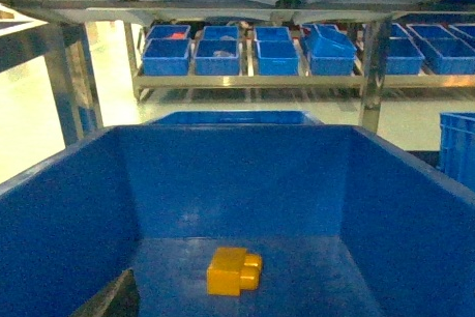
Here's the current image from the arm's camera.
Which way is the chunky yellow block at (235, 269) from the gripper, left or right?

left

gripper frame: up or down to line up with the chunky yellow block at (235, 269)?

down

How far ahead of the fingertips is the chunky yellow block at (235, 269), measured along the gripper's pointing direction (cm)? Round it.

30 cm

